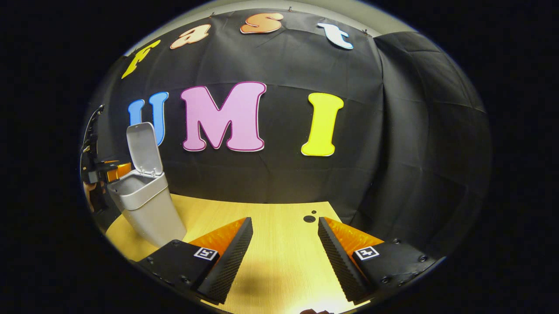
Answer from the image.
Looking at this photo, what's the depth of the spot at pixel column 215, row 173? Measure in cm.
58.6 cm

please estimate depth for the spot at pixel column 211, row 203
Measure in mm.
633 mm

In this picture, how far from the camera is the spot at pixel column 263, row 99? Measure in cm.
48.5 cm

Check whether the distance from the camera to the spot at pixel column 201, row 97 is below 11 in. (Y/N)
N

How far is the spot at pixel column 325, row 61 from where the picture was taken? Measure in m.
0.453 m

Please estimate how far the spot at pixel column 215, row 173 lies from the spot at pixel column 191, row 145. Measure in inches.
7.3 in

